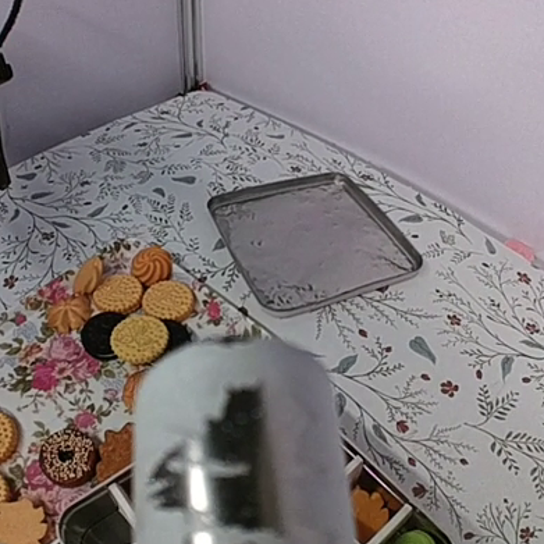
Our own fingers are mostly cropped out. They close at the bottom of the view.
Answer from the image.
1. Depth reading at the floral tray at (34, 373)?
37.9 centimeters.
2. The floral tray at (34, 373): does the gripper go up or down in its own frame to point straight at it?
Down.
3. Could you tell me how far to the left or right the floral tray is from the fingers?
17.6 centimeters to the left.
